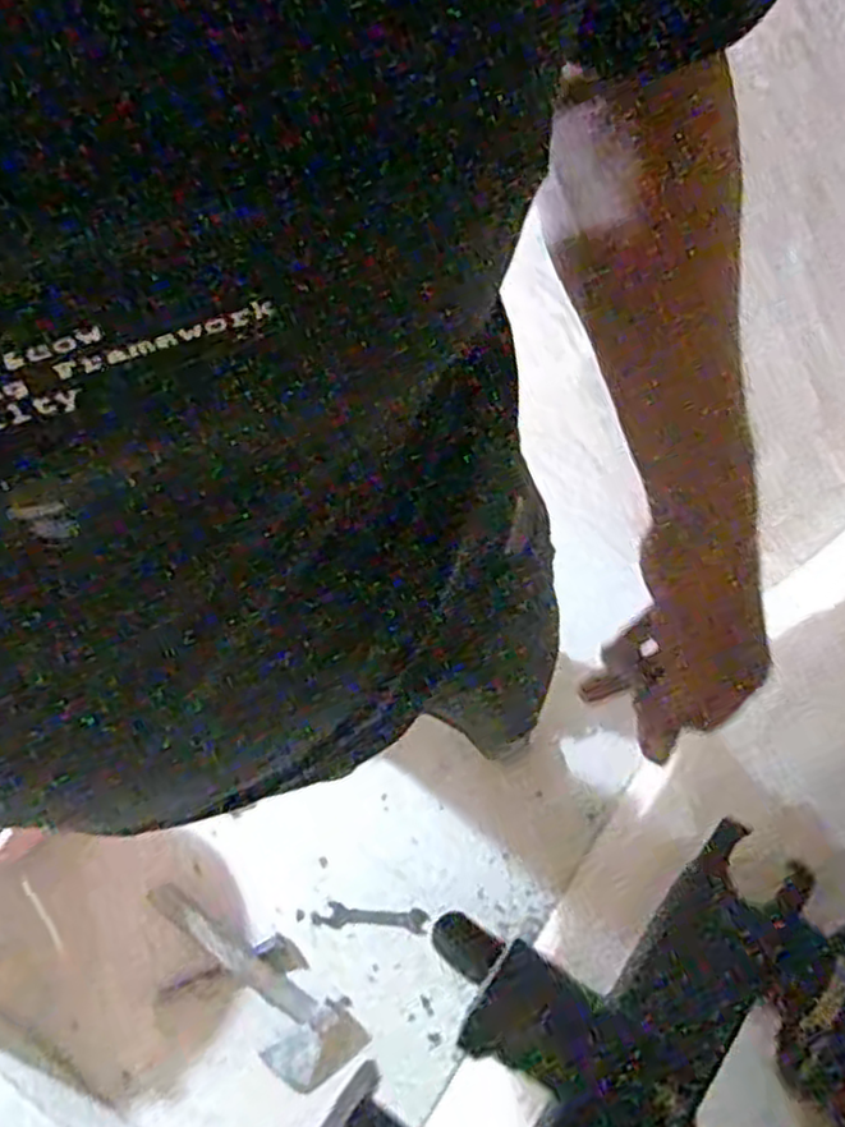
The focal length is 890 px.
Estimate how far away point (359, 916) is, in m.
1.262
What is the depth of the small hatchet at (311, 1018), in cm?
123.0
